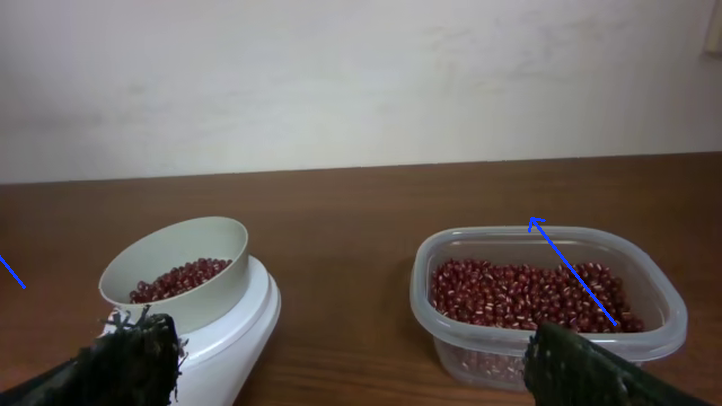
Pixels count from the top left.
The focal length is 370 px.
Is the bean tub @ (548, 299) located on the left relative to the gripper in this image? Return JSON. {"result": false}
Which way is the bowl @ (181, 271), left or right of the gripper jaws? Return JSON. {"result": "left"}
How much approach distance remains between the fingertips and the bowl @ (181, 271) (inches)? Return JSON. {"result_in": 8.6}
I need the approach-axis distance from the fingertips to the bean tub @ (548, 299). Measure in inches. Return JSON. {"result_in": 5.7}
